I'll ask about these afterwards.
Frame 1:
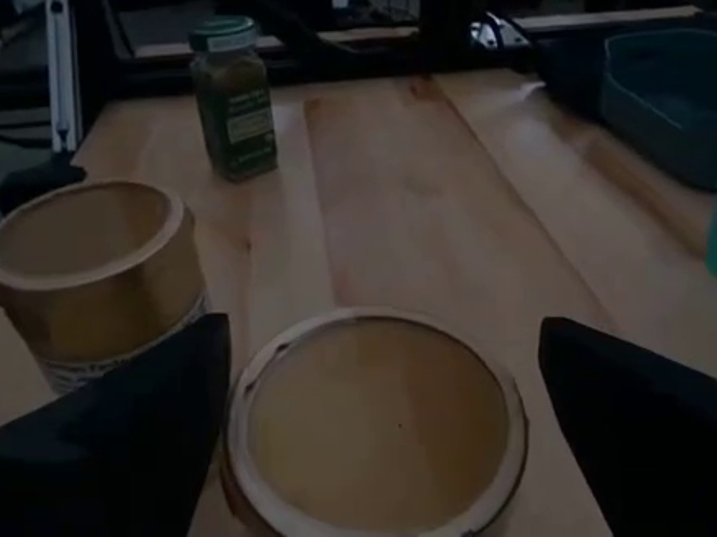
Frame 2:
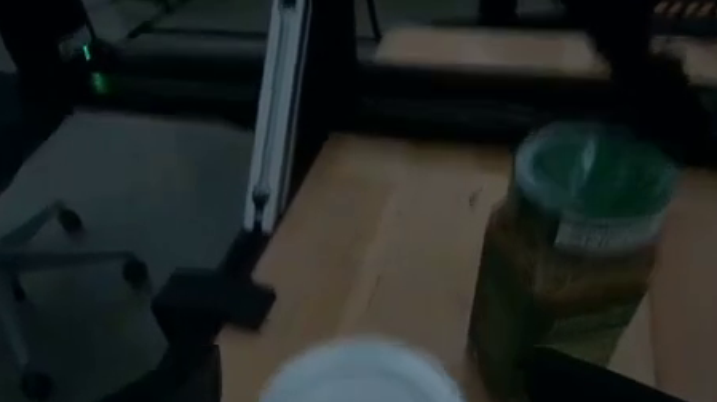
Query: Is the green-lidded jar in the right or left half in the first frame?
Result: left
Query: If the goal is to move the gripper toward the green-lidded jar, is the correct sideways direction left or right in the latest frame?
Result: right
